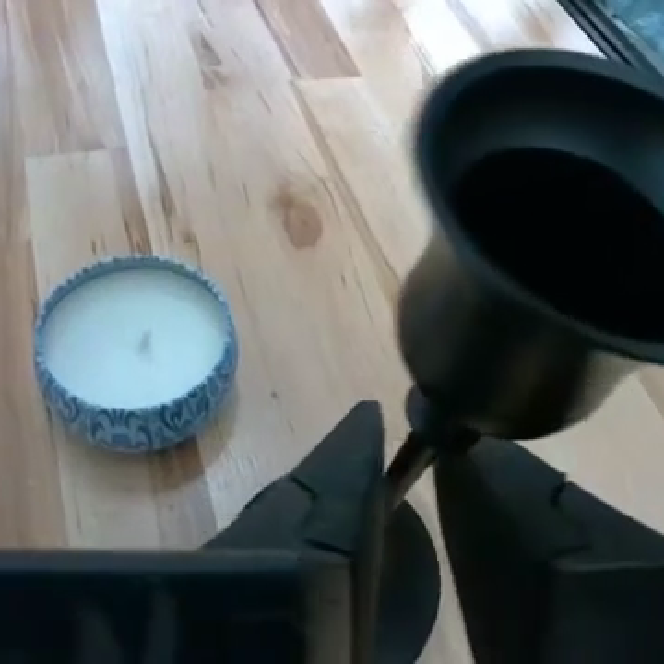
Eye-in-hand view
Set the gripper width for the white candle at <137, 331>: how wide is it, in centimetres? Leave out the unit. 5.6
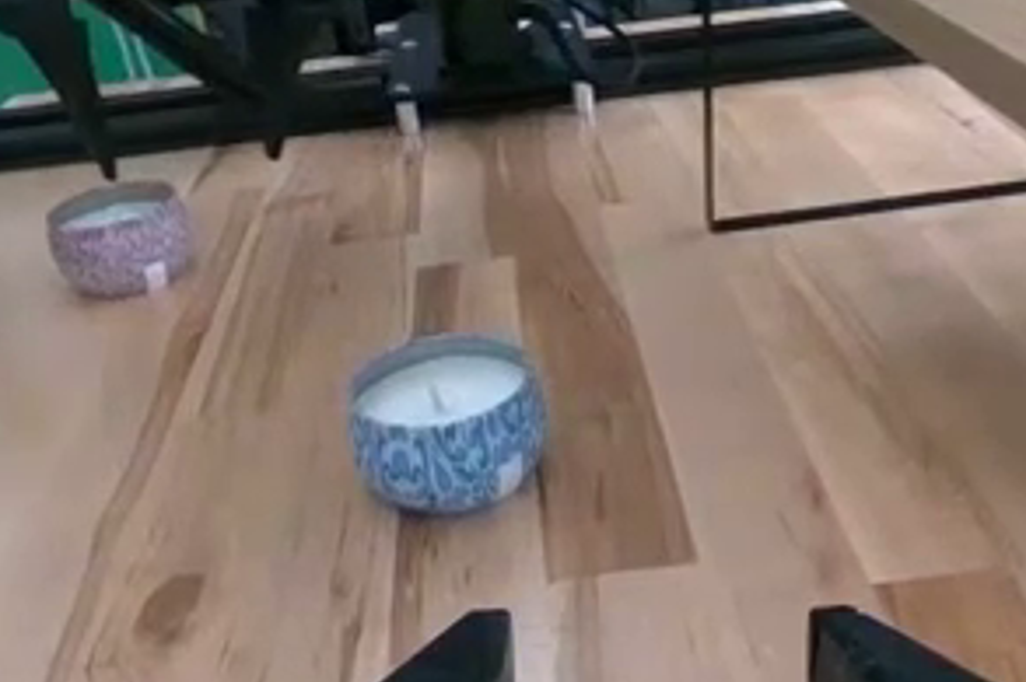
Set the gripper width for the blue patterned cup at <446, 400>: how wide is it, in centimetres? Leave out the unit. 5.9
